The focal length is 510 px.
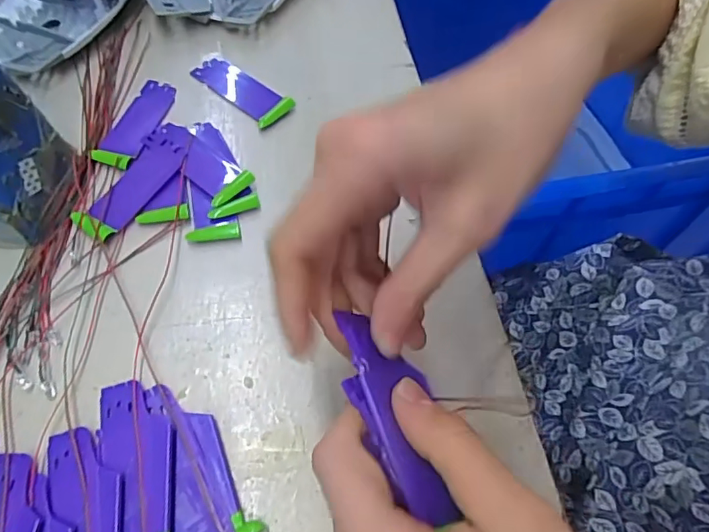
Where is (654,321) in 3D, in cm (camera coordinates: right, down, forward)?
(19.7, 3.7, 35.7)

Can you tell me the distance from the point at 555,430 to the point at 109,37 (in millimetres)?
438

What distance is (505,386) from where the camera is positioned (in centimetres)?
27.5

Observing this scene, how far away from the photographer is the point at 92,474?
0.232 metres

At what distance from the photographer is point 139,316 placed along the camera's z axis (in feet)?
0.899

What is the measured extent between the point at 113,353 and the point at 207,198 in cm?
10.6

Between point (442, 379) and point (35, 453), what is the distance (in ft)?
0.683

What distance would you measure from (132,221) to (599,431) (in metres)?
0.329

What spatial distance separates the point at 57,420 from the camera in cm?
24.6

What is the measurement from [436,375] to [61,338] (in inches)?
8.00

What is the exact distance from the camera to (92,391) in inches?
10.03

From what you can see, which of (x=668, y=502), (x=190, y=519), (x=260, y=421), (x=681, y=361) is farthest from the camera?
(x=681, y=361)

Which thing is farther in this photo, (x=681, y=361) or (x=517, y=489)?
(x=681, y=361)

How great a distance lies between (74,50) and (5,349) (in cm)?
21.7

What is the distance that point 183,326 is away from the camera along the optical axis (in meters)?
0.277

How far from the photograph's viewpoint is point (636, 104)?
31.8 centimetres

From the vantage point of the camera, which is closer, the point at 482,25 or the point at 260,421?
the point at 260,421

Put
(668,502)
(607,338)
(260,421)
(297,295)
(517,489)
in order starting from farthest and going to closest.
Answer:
1. (607,338)
2. (668,502)
3. (260,421)
4. (297,295)
5. (517,489)

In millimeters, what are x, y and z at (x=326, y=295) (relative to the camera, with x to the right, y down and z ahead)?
(-11, 11, 198)

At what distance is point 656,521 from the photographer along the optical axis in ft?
0.984

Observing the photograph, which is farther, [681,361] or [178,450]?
[681,361]

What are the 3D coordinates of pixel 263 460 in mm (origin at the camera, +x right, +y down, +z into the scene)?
(-45, 95, 249)

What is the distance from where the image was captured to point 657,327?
35.7 centimetres
